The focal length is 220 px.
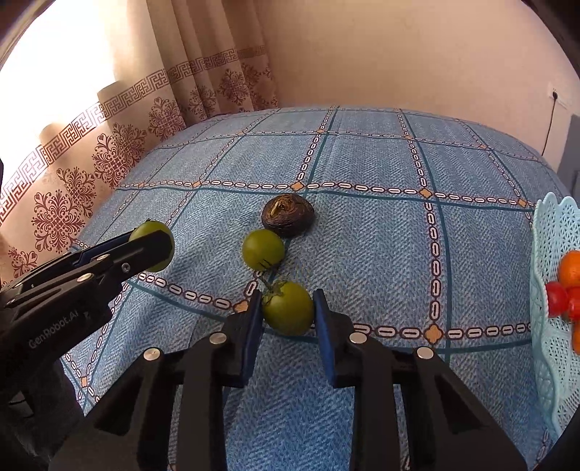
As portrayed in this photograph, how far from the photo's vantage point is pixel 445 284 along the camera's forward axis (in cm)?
12.2

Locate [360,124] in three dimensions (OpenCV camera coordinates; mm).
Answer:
(112, -177, 297)

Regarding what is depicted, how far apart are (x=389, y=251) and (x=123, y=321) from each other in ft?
0.735

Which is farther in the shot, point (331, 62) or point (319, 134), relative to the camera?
point (331, 62)

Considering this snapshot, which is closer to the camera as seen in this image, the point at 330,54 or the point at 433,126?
the point at 433,126

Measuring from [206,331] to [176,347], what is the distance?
0.027m

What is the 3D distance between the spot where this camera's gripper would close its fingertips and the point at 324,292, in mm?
26

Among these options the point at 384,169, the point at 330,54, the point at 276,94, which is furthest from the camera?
the point at 276,94

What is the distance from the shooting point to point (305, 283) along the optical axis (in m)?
0.148

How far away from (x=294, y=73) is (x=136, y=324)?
1.101 m

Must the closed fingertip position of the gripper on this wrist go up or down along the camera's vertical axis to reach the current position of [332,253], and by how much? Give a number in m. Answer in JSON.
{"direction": "up", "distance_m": 0.026}

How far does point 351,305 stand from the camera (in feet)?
0.431

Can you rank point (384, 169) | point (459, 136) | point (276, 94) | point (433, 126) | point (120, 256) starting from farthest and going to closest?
point (276, 94), point (433, 126), point (459, 136), point (384, 169), point (120, 256)

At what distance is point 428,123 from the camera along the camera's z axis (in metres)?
0.284

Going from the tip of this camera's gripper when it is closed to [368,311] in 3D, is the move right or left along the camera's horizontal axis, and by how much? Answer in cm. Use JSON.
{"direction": "right", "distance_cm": 4.8}

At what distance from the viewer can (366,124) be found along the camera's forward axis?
0.293 m

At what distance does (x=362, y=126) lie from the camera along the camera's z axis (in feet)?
0.955

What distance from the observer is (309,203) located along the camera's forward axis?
0.179 meters

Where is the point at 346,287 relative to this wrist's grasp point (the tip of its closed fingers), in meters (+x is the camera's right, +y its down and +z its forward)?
(0.037, -0.005, 0.010)

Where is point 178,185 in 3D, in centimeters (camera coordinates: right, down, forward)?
(-14.1, -7.0, 25.8)

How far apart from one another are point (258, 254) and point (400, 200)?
13.1 centimetres

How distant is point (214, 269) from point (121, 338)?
105 millimetres

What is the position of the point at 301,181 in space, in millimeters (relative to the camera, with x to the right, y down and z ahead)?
(14, -58, 219)

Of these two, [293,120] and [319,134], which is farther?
[293,120]

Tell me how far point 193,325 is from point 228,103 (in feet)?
2.496

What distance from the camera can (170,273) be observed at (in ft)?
0.555

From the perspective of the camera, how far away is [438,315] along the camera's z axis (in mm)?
111
